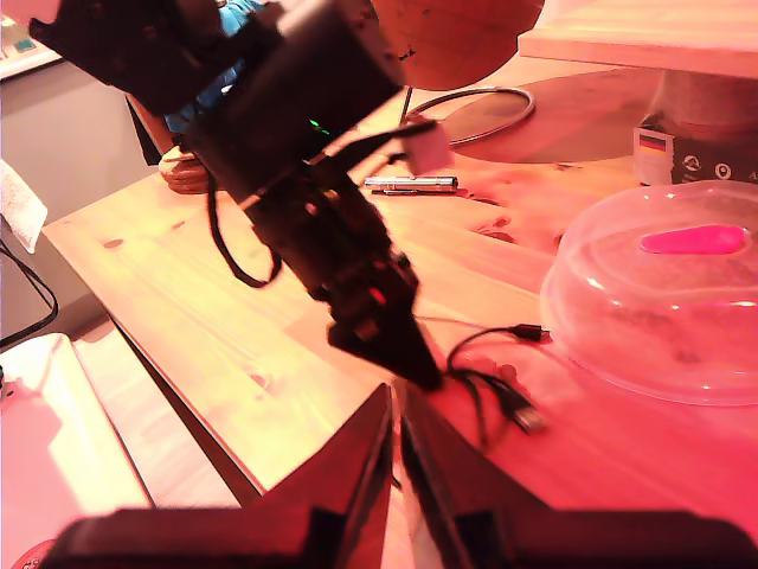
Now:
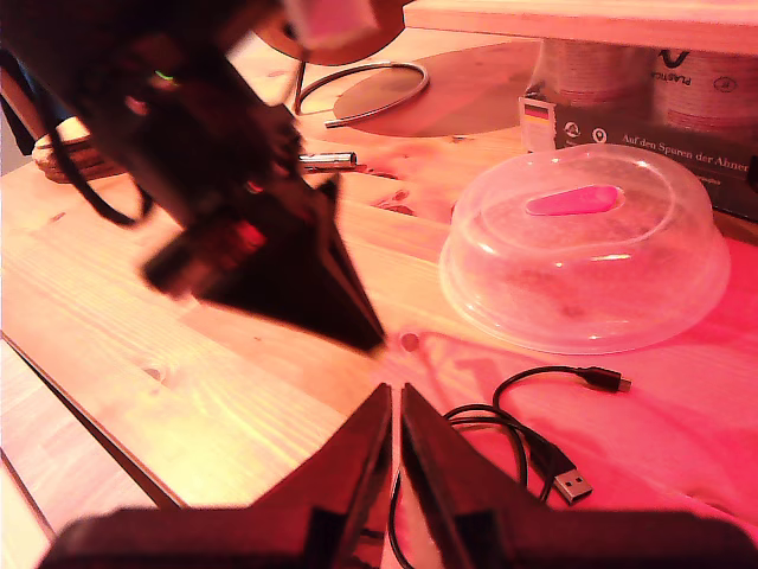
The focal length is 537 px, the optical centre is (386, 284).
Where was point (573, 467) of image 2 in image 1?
hidden
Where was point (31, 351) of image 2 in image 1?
[150, 348]
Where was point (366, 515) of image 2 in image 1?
on the gripper
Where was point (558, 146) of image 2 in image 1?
[675, 179]
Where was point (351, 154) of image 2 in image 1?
[452, 179]
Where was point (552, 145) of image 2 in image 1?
[668, 178]
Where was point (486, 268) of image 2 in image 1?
[591, 303]
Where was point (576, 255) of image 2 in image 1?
[694, 298]
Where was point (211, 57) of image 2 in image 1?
moved
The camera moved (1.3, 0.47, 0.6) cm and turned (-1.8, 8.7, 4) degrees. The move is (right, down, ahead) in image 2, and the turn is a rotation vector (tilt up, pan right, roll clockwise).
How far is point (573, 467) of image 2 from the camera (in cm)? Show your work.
Match in image 1: hidden, so can't triangulate
Depth by eye ≈ 26.7 cm
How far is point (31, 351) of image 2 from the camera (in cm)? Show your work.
Match in image 1: (150, 348)
Lens distortion: small
Corrected for the turn = (150, 348) rotated by (1.8, -8.7, -4) degrees = (51, 356)
Shift in x = 51 − 31 = 20 px
Pixels from centre = 51 − 386 = -335 px
Depth = (focal length × move right − pixels from centre × move ahead) ÷ shift = (537 × 1.3 − (-335) × 0.6) ÷ 20 = (698.1 − (-201)) ÷ 20 = 899.1 ÷ 20 = 45.0 cm
